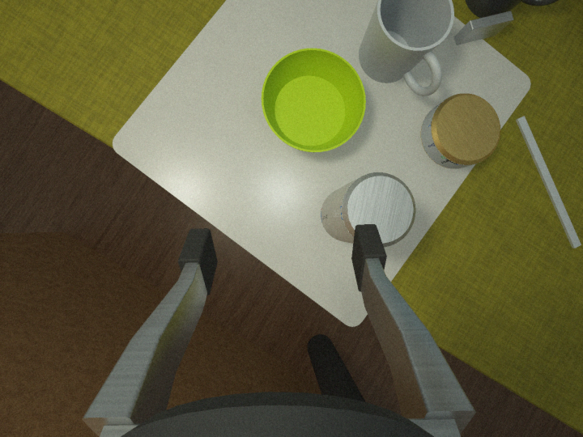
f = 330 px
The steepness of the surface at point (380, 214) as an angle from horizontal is 0°.
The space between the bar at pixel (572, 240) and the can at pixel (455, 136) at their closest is 1.8 inches.
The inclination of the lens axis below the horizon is 86°.
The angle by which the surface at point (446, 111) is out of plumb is 89°.
